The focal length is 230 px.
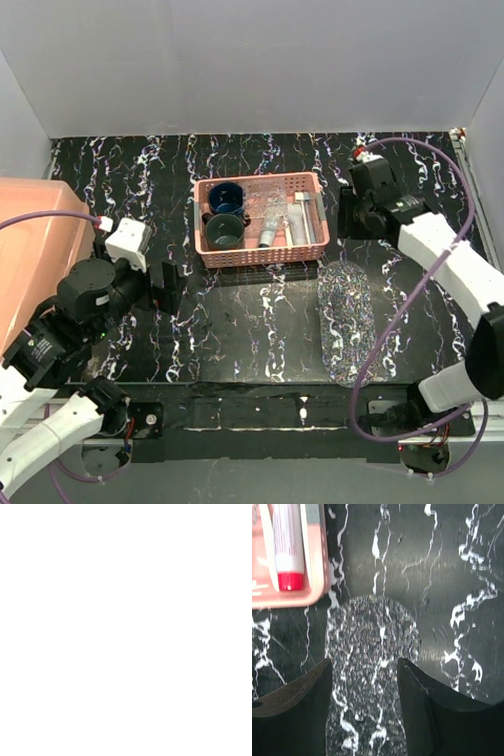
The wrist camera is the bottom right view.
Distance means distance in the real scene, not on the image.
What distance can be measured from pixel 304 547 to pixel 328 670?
17.4 cm

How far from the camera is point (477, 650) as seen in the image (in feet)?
0.927

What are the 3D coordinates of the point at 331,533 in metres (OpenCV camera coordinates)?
(-0.054, -0.114, 0.265)

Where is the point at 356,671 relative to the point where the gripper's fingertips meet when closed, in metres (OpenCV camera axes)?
(-0.013, 0.034, 0.146)

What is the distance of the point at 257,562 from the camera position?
27.2 centimetres

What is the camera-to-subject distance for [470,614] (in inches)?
10.83

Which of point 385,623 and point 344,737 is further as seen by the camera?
point 344,737

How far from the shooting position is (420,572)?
0.882 feet

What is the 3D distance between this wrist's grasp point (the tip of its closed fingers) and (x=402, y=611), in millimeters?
143

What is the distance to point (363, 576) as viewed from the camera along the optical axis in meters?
0.272

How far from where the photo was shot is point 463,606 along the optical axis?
274 mm

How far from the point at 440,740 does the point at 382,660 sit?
0.224 m

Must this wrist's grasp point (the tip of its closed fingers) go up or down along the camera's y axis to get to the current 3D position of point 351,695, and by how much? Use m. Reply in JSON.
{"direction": "down", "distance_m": 0.069}

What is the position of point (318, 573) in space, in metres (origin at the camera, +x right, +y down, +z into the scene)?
(-0.051, -0.048, 0.192)

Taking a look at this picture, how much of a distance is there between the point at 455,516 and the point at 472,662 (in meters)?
0.172

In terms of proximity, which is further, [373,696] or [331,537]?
[373,696]

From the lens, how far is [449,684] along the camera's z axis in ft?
0.959

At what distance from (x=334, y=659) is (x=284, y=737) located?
0.231 m

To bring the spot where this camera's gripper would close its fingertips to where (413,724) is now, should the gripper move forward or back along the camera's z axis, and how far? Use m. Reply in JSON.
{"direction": "back", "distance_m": 0.043}

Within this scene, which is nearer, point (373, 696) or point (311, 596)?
point (311, 596)

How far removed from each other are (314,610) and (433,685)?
0.721 feet

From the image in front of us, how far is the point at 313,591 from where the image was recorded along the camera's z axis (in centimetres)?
19.5

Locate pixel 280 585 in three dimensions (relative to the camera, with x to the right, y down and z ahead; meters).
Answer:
(-0.109, -0.050, 0.249)

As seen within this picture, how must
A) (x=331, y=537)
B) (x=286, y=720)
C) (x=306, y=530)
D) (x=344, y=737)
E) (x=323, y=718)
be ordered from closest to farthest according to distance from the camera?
(x=286, y=720) < (x=323, y=718) < (x=306, y=530) < (x=331, y=537) < (x=344, y=737)

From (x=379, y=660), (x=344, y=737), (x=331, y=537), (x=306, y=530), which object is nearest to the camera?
(x=306, y=530)

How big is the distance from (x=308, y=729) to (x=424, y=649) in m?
0.214

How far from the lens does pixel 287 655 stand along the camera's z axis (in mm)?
295
